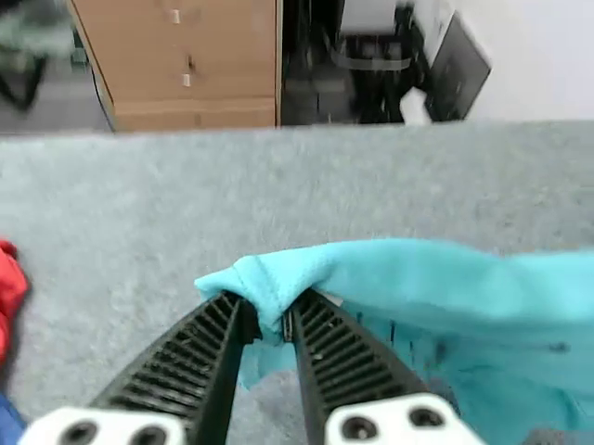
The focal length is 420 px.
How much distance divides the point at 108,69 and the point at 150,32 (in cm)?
17.2

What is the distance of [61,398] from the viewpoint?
393 millimetres

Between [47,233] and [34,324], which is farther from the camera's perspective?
[47,233]

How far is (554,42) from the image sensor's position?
79.5 cm

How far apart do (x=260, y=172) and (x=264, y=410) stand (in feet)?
0.942

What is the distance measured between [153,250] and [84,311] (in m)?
0.093

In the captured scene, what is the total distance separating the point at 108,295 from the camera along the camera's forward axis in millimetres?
455

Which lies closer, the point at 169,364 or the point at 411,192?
the point at 169,364

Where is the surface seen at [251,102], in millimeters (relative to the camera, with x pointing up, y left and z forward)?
(361, 110, 1325)

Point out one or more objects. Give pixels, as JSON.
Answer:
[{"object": "crumpled red shirt", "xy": [6, 282]}]

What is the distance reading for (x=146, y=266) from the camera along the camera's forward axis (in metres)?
0.474

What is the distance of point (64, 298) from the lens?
17.93 inches

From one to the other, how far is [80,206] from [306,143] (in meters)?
0.302

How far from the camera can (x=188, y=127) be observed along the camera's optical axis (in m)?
1.374

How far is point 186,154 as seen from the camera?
57.7 centimetres

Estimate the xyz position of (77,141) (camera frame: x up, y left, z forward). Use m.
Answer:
(0.108, 0.296, 0.602)

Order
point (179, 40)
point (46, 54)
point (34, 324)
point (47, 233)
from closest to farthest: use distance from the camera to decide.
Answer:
point (34, 324) < point (47, 233) < point (179, 40) < point (46, 54)

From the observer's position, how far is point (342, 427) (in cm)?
7.2
